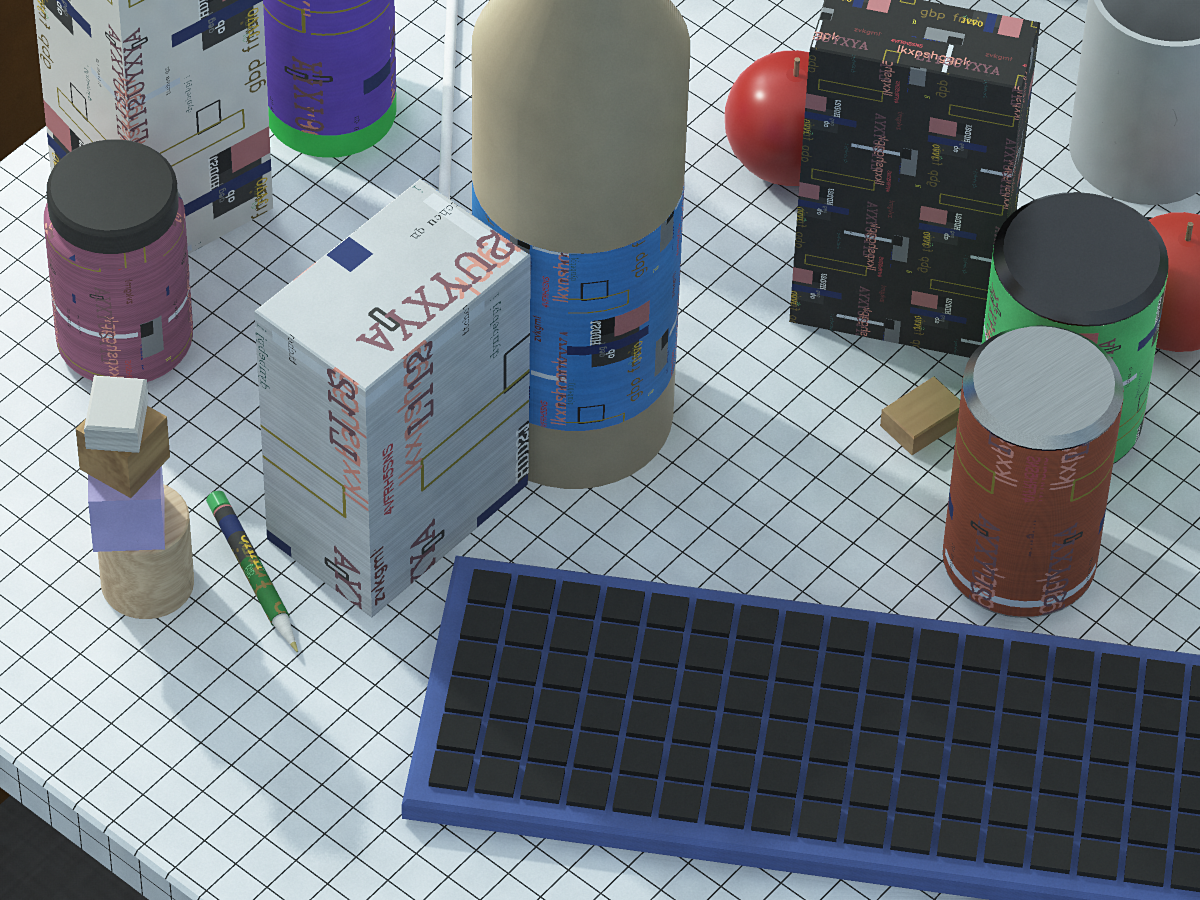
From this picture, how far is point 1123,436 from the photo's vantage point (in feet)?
7.05

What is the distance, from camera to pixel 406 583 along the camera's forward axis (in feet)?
6.93

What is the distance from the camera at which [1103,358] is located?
80.46 inches

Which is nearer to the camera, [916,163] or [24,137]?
[916,163]

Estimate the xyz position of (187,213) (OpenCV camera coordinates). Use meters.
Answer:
(-0.183, -0.105, 2.209)

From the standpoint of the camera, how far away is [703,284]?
2.23 m

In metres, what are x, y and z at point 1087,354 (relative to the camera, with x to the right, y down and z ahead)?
(0.200, -0.039, 2.045)

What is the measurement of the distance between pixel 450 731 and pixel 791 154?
0.34 metres

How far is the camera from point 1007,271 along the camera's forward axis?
208.9cm

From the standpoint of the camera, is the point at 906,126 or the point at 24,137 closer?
the point at 906,126

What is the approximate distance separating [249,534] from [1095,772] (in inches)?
14.85

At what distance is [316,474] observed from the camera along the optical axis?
206.1 centimetres

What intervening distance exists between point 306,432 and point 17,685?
166mm

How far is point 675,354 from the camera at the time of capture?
2138mm

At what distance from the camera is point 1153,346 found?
83.50 inches

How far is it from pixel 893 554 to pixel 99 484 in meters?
0.34
